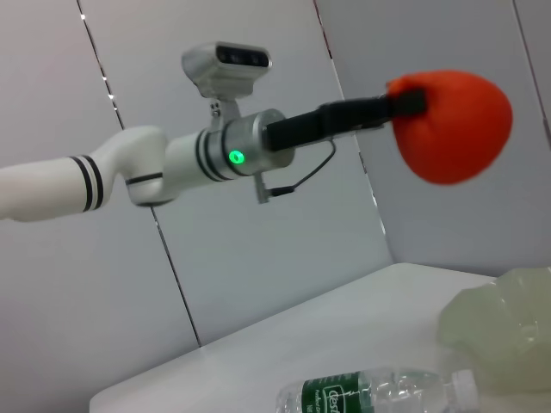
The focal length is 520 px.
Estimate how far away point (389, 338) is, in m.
0.671
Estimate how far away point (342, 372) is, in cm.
62.1
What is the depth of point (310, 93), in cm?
94.1
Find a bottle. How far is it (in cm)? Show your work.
Position in the image: (380, 391)
Edge pixels: (281, 390), (476, 390)
Apparent size = 476 − 281 = 195 px
Actual size ≈ 18.0 cm
Distance from the camera = focal length × actual size ÷ apparent size = 520 × 18.0 ÷ 195 = 48.0 cm
